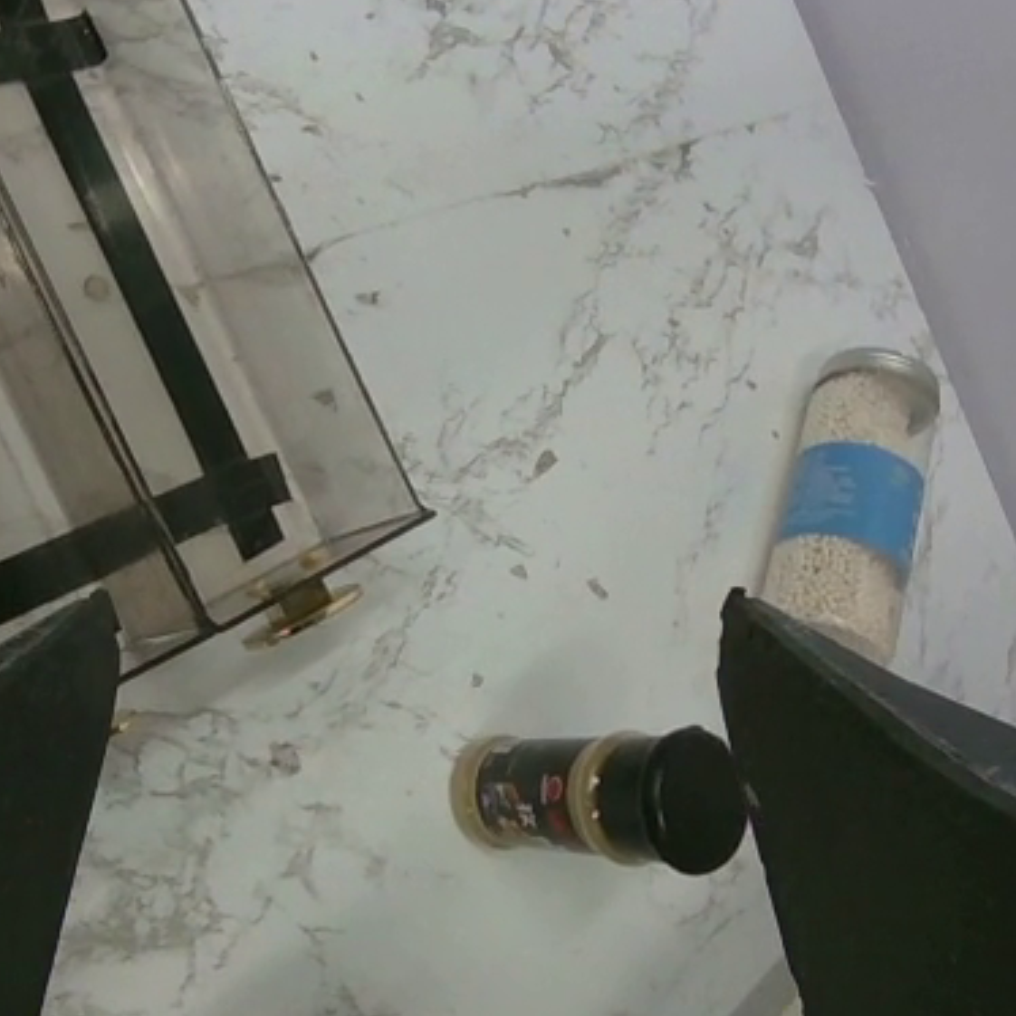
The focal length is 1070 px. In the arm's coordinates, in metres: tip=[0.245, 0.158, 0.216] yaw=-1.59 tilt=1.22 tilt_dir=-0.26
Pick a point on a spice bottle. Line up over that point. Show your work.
Spice bottle: at (854, 509)
Going straight down, the gripper lands at: (43, 717)
Gap right in the picture ≈ 0.323 m
Gap up in the picture ≈ 0.096 m
Picture right, in the arm's axes = (cos(yaw), sin(yaw)) = (cos(-1.59), sin(-1.59)) = (-0.019, -1.000)
Picture up, in the arm's axes = (-sin(yaw), cos(yaw)) = (1.000, -0.019)
Move = gap right · picture right + gap up · picture up = 0.323 · (-0.019, -1.000) + 0.096 · (1.000, -0.019) = (0.090, -0.325) m
Target = tip + move = (0.245, 0.158) + (0.090, -0.325) = (0.335, -0.167) m
Length of the move = √(0.090² + (-0.325)²) = 0.337 m
Lined up before the move (within 0.02 m)? 0.337 ≥ 0.02, so no
